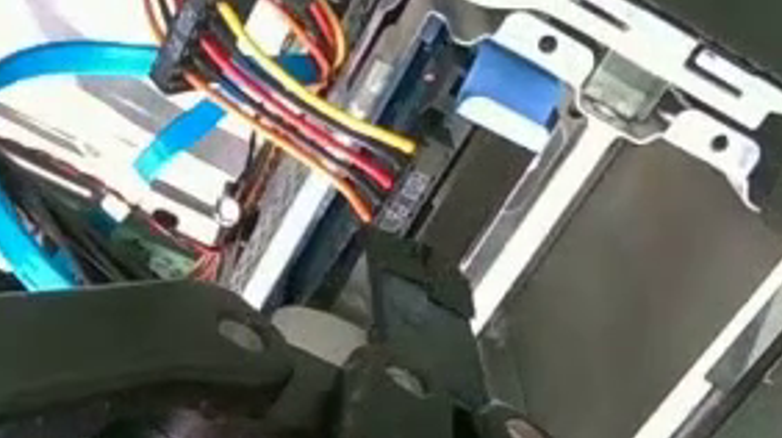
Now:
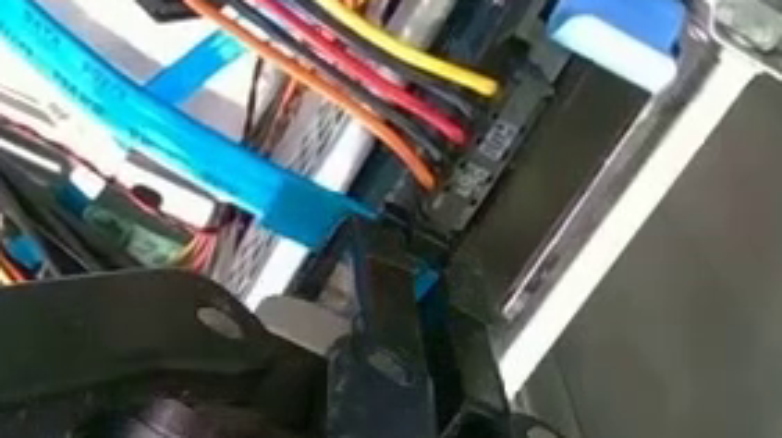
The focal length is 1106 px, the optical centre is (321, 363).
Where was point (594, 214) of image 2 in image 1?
[500, 241]
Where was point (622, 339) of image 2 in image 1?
[566, 344]
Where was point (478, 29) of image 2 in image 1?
[416, 97]
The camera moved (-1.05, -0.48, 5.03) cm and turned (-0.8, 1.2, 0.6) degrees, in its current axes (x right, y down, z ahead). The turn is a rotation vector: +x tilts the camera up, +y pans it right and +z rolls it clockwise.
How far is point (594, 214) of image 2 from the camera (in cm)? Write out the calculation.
Match in image 1: (500, 241)
Lens distortion: small
With the camera's turn undone = (500, 241) rotated by (0.8, -1.2, -0.6) degrees = (475, 224)
Disparity in x = 475 - 594 = -119 px
Pixels from centre = 475 - 321 = 154 px
Depth = (focal length * move right - pixels from centre * move ahead) / disparity = (1106 * (-1.05) - 154 * 5.03) / (-119) = (-1161.3 - 774.62) / (-119) = -1935.92 / (-119) = 16.3 cm
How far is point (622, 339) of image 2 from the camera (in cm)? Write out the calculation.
Match in image 1: (566, 344)
Lens distortion: small
With the camera's turn undone = (566, 344) rotated by (0.8, -1.2, -0.6) degrees = (542, 326)
Disparity in x = 542 - 622 = -80 px
Pixels from centre = 542 - 321 = 221 px
Depth = (focal length * move right - pixels from centre * move ahead) / disparity = (1106 * (-1.05) - 221 * 5.03) / (-80) = (-1161.3 - 1111.63) / (-80) = -2272.93 / (-80) = 28.4 cm
